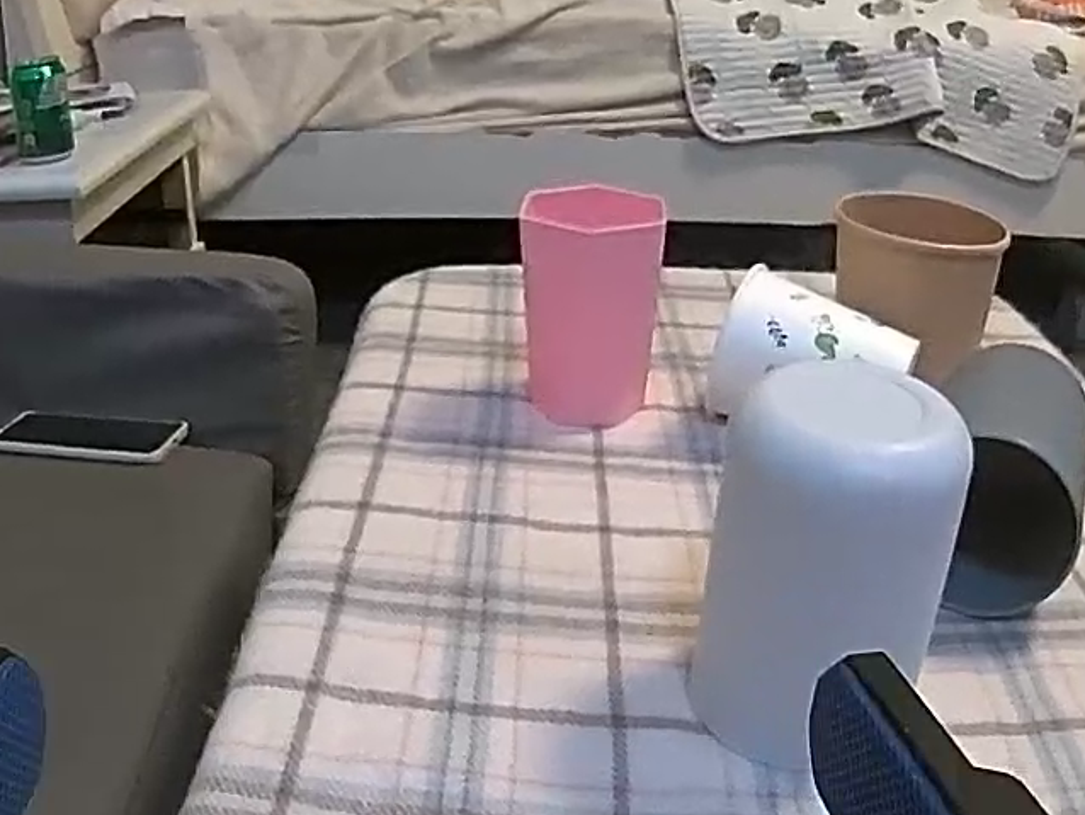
If the items were numbered upward starting from the bottom of the picture, which of the pink cup seen at (592, 302) or the light grey cup seen at (830, 557) gets the smaller number?
The light grey cup

Which side of the frame should the arm head for if it wants to avoid the light grey cup seen at (830, 557): left or right?
Left

Camera's view: is rightward or leftward the way to push the tan cup seen at (919, 267) so it ends up touching the phone?
Leftward

Which direction, right or left, in the image should the tan cup seen at (919, 267) be carried to place it onto the phone?
Left

Which of the phone or the pink cup seen at (592, 302) could a straight wire from the camera reach using the shorter length?
The pink cup

Should the camera pan left to bring the light grey cup seen at (830, 557) to the centre of the shot?
No

